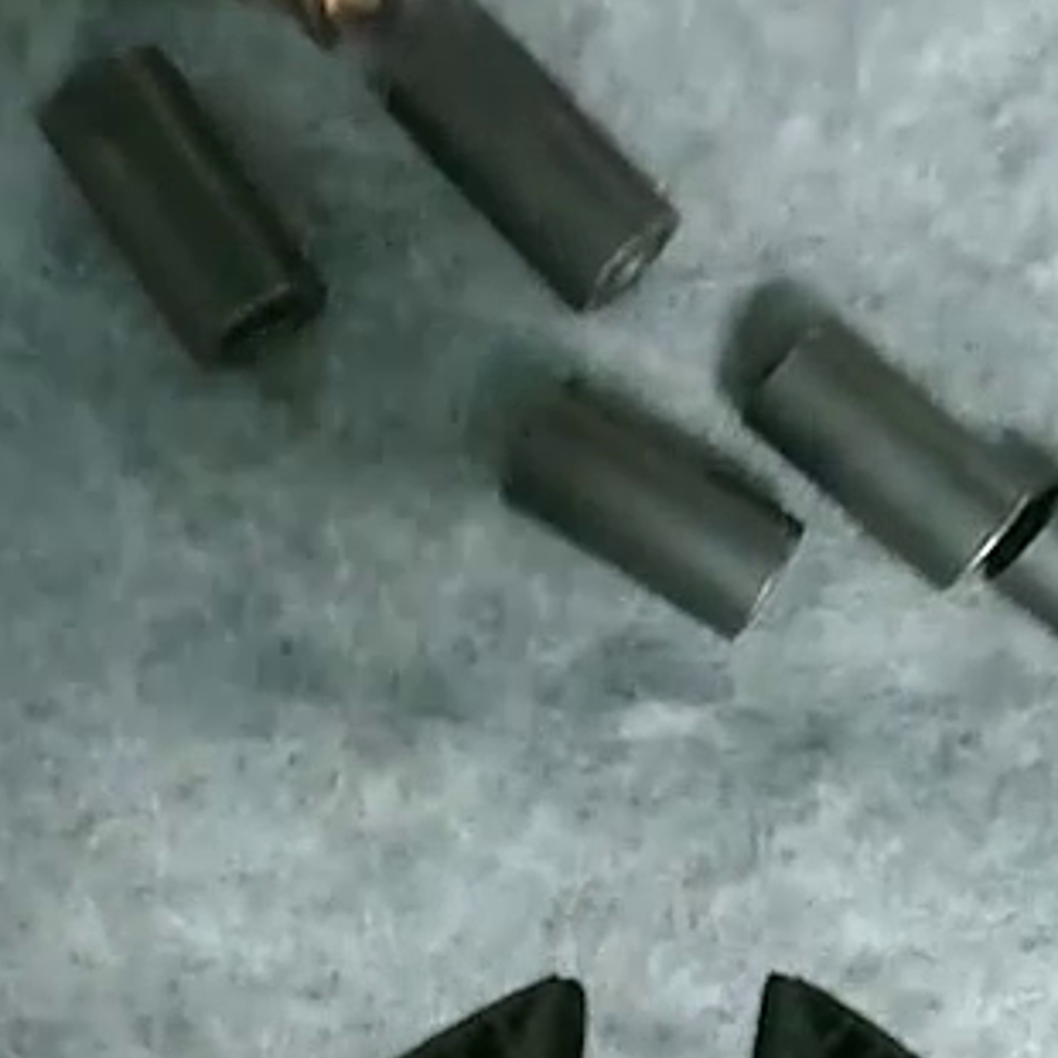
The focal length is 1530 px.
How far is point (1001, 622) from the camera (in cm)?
20.0
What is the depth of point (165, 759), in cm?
19.2
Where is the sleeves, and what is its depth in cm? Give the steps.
Position in the image: (650, 510)
Edge pixels: (515, 416), (773, 576)
Size in the image = √((773 - 515)² + (576 - 416)²) = 304 px
Real size ≈ 3.7 cm
Depth = focal length · real size / size in the image = 1530 · 3.7 / 304 = 18.6 cm
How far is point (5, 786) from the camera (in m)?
0.190
